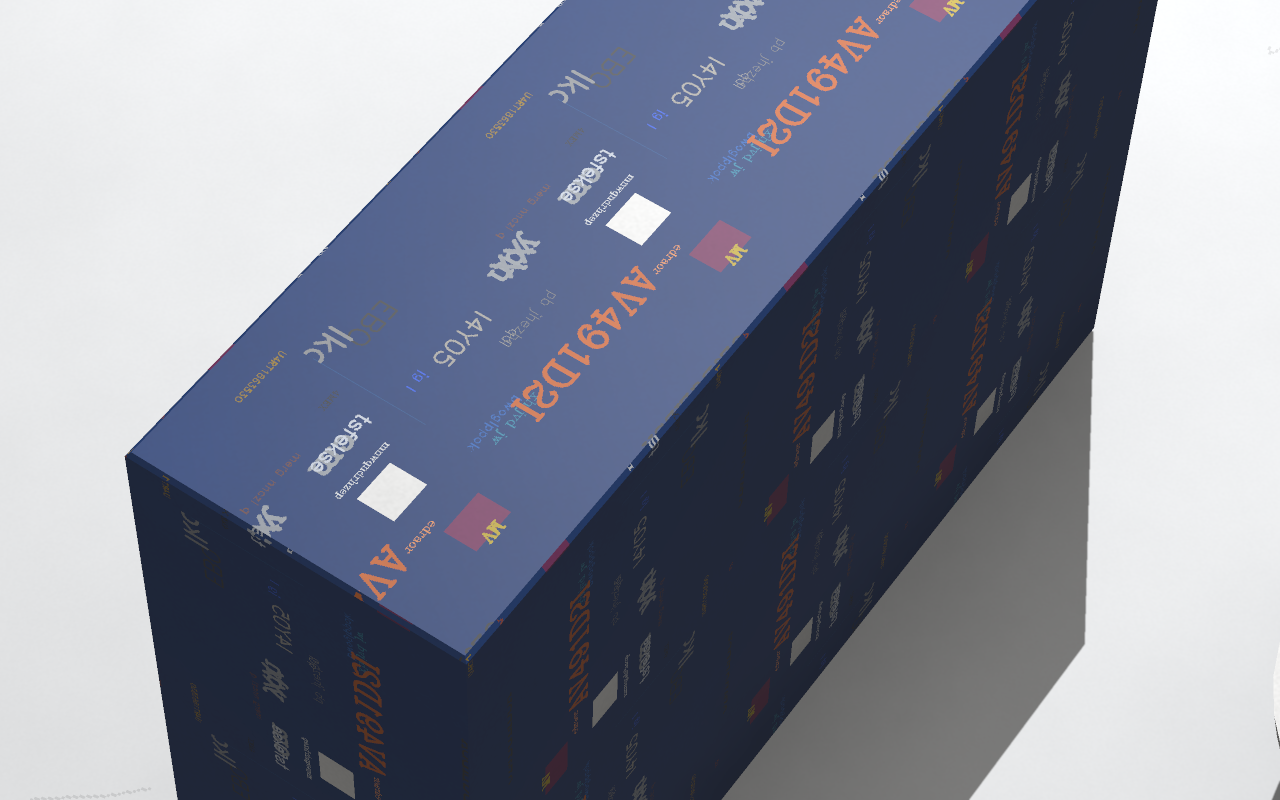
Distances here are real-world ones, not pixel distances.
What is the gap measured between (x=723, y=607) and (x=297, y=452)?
0.109 metres

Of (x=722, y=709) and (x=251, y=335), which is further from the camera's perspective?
(x=722, y=709)

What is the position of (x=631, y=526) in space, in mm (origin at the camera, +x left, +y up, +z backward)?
(1, -20, -608)

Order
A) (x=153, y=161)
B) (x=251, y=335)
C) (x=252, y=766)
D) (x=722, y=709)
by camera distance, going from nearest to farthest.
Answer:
1. (x=251, y=335)
2. (x=252, y=766)
3. (x=722, y=709)
4. (x=153, y=161)

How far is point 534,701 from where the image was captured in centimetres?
60.9

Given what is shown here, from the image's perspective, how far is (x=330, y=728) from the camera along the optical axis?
62.0 centimetres

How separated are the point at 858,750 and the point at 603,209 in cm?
16.4

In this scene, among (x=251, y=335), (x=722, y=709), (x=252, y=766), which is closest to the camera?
(x=251, y=335)

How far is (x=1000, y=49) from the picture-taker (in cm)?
65.3

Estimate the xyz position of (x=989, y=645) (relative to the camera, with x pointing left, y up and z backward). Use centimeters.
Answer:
(-7.1, -5.0, -76.0)

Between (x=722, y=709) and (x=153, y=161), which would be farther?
(x=153, y=161)

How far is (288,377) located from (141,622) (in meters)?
0.168

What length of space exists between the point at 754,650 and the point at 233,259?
17.3cm

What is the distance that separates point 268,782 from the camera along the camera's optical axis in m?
0.651

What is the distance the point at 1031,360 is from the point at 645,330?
0.599 ft

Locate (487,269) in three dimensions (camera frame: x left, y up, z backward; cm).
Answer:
(2.5, 2.1, -61.8)

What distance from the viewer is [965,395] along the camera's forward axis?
74.4 cm

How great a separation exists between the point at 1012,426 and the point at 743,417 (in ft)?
0.556

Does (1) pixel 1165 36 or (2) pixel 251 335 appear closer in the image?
(2) pixel 251 335

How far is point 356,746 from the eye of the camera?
61.8cm

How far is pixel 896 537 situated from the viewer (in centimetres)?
75.2

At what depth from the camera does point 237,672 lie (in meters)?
0.627

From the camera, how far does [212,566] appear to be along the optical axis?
1.980 ft
